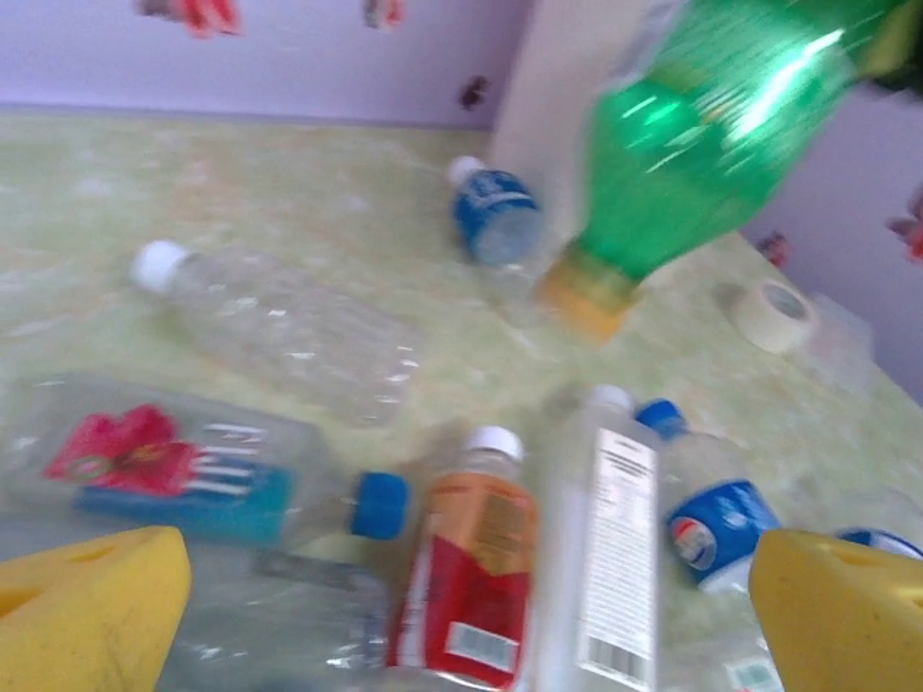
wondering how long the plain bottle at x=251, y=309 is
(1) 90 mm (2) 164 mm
(2) 164 mm
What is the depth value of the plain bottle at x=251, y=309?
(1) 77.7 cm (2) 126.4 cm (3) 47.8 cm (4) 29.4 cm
(4) 29.4 cm
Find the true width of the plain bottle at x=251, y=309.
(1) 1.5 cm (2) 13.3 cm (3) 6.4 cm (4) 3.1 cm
(3) 6.4 cm
